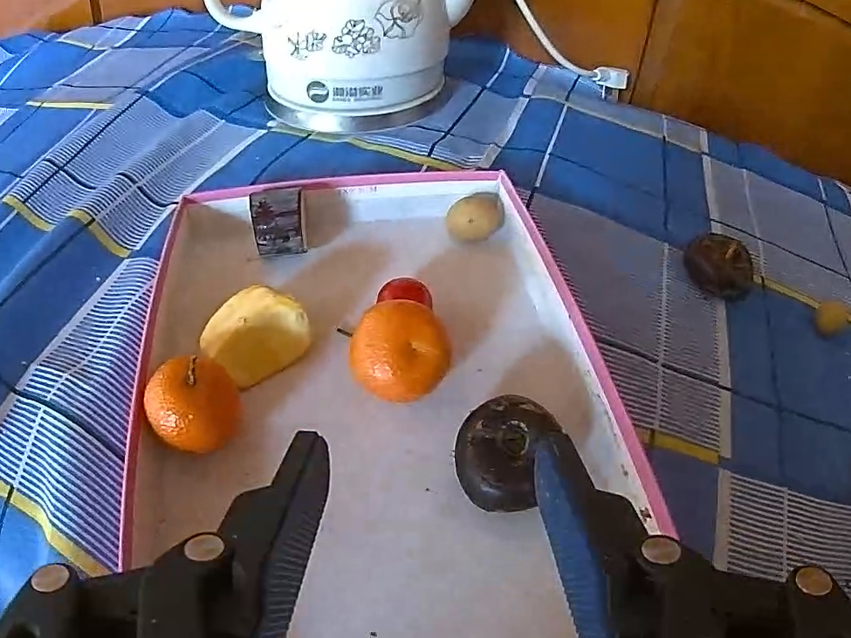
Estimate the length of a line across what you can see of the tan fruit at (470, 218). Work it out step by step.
True span ≈ 3.4 cm
Edge pixels: (446, 227), (503, 208)
Span in pixels = √((503 − 446)² + (227 − 208)²) = 60 px
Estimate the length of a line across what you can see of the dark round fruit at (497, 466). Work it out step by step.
True span ≈ 4.6 cm
Edge pixels: (473, 504), (539, 403)
Span in pixels = √((539 − 473)² + (504 − 403)²) = 121 px
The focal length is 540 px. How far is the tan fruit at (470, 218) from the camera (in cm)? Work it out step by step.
Depth = focal length × true span / span in pixels = 540 × 3.4 / 60 = 30.6 cm
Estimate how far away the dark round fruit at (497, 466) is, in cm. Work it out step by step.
Depth = focal length × true span / span in pixels = 540 × 4.6 / 121 = 20.5 cm
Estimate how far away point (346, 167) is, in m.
0.35
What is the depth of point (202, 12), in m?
0.58
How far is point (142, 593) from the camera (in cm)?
6.2
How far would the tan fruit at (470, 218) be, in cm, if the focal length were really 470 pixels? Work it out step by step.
Depth = focal length × true span / span in pixels = 470 × 3.4 / 60 = 26.6 cm
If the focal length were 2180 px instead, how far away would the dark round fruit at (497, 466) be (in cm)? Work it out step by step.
Depth = focal length × true span / span in pixels = 2180 × 4.6 / 121 = 82.9 cm
